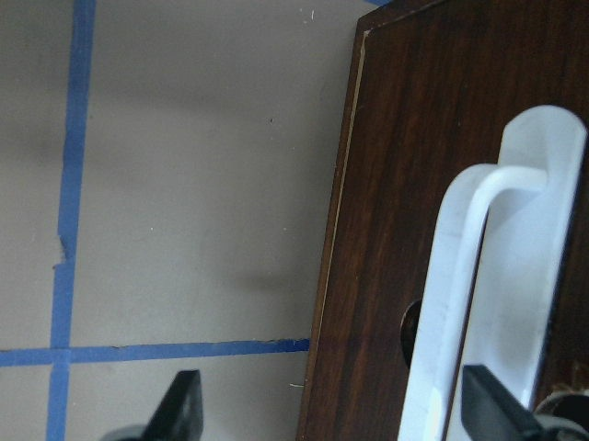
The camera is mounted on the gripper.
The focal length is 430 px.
What left-right shift would put the TCP in line with the handle seen at (461,303)? (Unit: centimetres) Reply in plain English. Close to 3.8 cm right.
Does the robot need to move its hand up or down, as its camera sees things, to point at the handle seen at (461,303)? Reply in plain English. It has to go up to point at the handle seen at (461,303).
